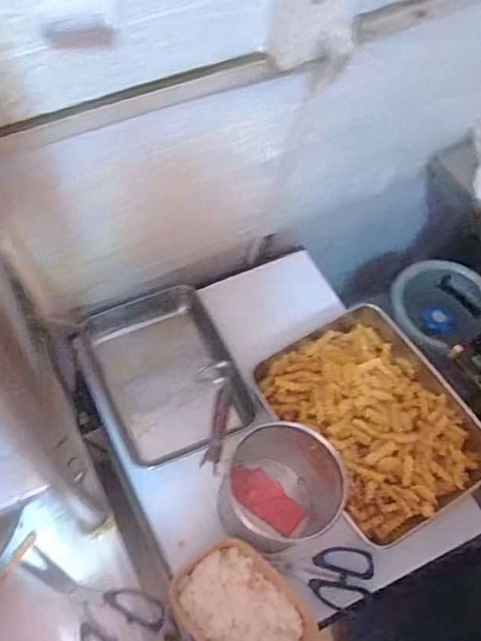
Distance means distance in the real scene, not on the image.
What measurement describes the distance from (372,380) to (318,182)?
0.374 m

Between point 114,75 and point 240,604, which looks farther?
point 240,604

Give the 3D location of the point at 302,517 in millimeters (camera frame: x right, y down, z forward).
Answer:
(84, 270, 737)

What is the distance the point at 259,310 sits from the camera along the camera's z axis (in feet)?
2.868

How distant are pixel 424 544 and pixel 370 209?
23.73 inches

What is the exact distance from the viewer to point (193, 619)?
0.619m

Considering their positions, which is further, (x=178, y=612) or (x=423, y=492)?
(x=423, y=492)

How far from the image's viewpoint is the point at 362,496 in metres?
0.747

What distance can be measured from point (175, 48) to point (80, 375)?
0.463 meters

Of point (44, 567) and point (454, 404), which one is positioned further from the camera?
point (454, 404)

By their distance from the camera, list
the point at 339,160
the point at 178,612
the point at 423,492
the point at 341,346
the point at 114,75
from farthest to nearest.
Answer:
1. the point at 339,160
2. the point at 341,346
3. the point at 423,492
4. the point at 178,612
5. the point at 114,75

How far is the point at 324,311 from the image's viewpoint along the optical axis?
2.991 ft

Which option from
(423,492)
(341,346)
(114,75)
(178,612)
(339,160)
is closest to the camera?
(114,75)

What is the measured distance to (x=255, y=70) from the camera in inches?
25.84

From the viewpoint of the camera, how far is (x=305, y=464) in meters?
0.774

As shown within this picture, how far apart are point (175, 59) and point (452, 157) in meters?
0.595

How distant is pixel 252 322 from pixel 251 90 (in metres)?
0.327

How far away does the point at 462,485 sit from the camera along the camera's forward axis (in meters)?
0.760

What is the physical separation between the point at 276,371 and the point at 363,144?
1.369 ft

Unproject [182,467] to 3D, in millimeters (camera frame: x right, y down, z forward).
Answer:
(-80, 203, 733)

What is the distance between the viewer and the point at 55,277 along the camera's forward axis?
0.749m

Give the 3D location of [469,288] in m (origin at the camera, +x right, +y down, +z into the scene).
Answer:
(0.397, -0.049, 1.037)

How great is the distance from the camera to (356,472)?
2.467 ft
